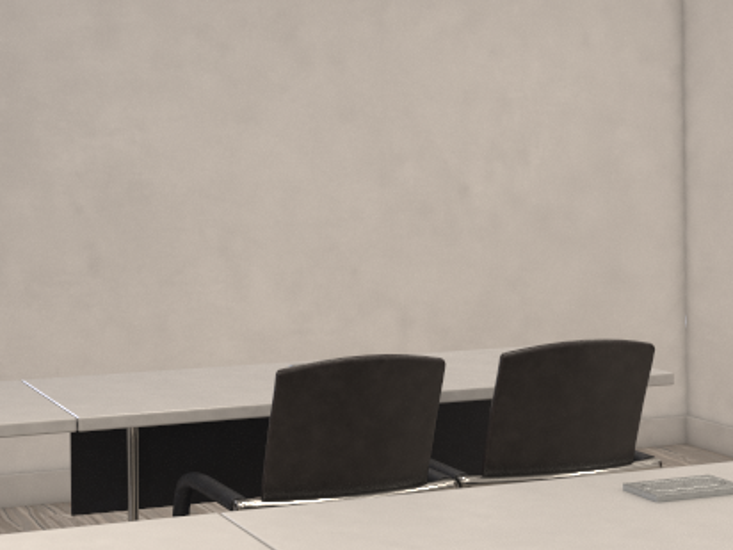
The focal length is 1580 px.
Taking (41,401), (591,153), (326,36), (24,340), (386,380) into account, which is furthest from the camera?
(591,153)

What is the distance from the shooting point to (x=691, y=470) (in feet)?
9.40

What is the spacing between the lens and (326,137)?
6.38 metres

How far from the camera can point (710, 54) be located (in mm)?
6877

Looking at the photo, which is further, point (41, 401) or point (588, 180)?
point (588, 180)

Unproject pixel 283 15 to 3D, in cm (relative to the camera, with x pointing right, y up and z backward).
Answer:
(-33, 104, -626)

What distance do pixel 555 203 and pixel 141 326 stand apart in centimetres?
190

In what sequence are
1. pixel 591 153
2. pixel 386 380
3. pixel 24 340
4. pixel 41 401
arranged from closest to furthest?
1. pixel 386 380
2. pixel 41 401
3. pixel 24 340
4. pixel 591 153

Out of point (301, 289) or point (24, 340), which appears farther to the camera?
point (301, 289)

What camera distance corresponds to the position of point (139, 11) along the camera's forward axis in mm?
6008

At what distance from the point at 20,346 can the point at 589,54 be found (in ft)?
9.00

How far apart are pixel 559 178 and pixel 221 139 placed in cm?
154

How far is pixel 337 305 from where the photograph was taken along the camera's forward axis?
645 centimetres

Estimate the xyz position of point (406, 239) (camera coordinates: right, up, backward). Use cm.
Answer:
(16, 15, -656)

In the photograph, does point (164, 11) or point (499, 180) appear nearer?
point (164, 11)

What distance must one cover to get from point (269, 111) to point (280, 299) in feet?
2.48

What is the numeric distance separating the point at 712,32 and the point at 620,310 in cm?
126

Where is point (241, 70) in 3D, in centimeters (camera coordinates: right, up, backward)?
(-50, 81, -620)

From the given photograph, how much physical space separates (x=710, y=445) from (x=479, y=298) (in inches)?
47.8

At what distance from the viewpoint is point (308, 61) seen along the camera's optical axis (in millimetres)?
6317

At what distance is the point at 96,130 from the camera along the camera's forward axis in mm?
5976

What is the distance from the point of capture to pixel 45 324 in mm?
5951

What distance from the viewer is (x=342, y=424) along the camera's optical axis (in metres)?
3.24
